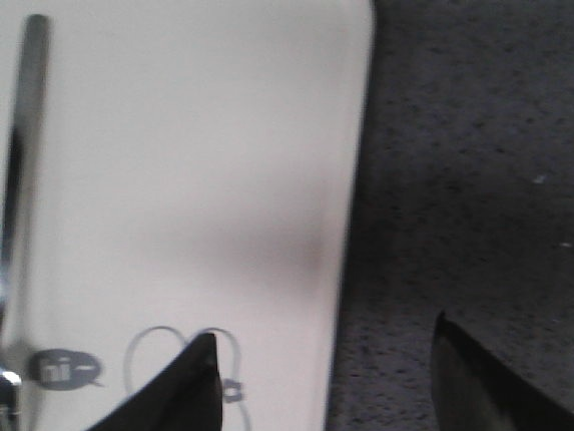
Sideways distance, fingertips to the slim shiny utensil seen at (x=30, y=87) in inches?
4.7 to the left
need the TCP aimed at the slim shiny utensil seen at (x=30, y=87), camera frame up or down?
up
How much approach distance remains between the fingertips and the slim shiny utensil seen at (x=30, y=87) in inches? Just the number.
4.4
